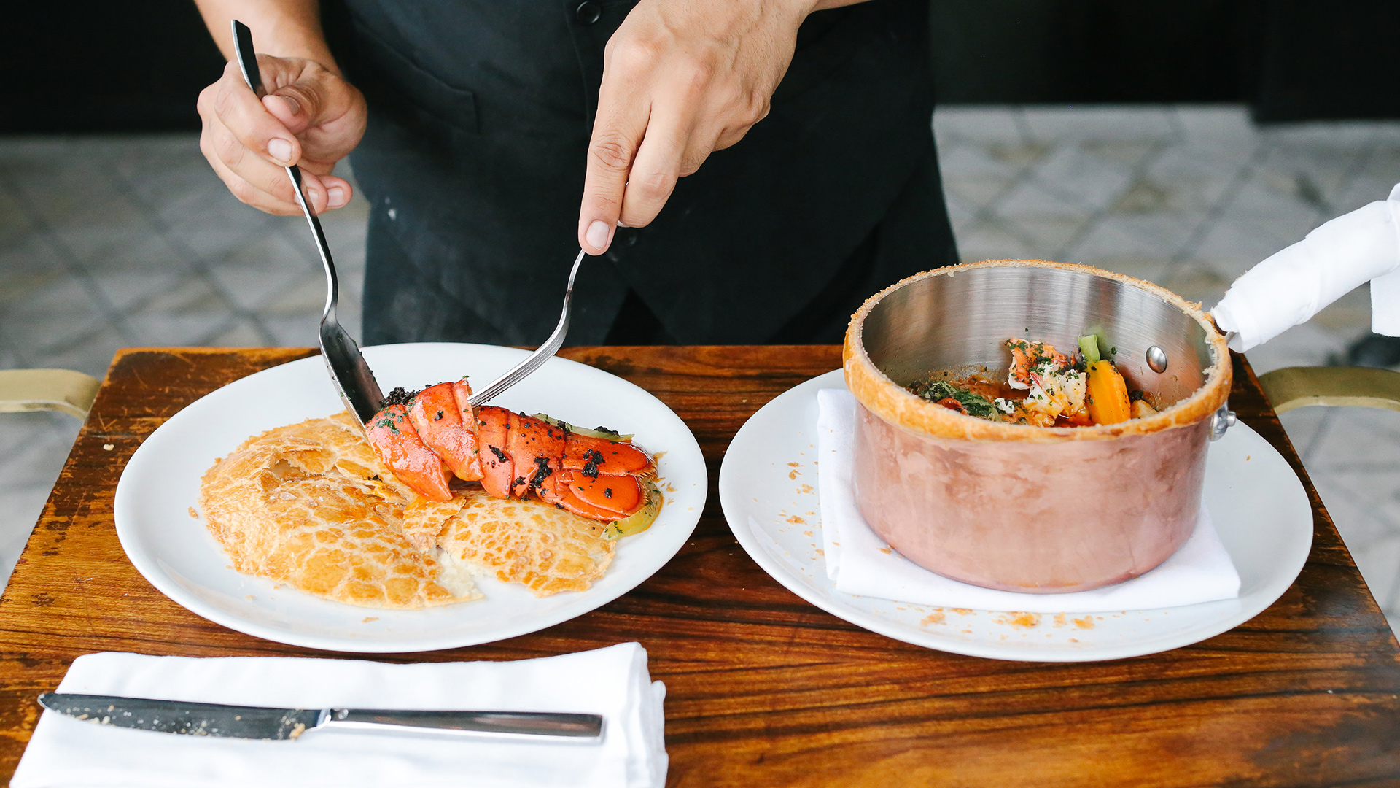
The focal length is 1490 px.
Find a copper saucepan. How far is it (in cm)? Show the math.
Location: (1021, 467)
Opposite edges: (858, 411), (1217, 436)
Size in pixels = √((1217 − 858)² + (436 − 411)²) = 360 px
Real size ≈ 15.8 cm
Distance from the camera = focal length × real size ÷ size in pixels = 1490 × 15.8 ÷ 360 = 65.4 cm
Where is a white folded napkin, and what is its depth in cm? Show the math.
Location: (926, 586)
Opposite edges: (825, 511), (1237, 595)
Size in pixels = √((1237 − 825)² + (595 − 511)²) = 420 px
Real size ≈ 18.8 cm
Distance from the camera = focal length × real size ÷ size in pixels = 1490 × 18.8 ÷ 420 = 66.7 cm
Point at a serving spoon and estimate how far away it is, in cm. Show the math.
Location: (331, 328)
Opposite edges: (235, 20), (367, 421)
Size in pixels = √((367 − 235)² + (421 − 20)²) = 422 px
Real size ≈ 23.1 cm
Distance from the camera = focal length × real size ÷ size in pixels = 1490 × 23.1 ÷ 422 = 81.6 cm
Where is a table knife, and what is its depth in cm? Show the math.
Location: (308, 718)
Opposite edges: (39, 701), (602, 727)
Size in pixels = √((602 − 39)² + (727 − 701)²) = 564 px
Real size ≈ 23.3 cm
Distance from the camera = focal length × real size ÷ size in pixels = 1490 × 23.3 ÷ 564 = 61.6 cm
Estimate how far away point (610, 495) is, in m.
0.730
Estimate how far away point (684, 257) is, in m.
1.024
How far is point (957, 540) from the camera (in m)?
0.655
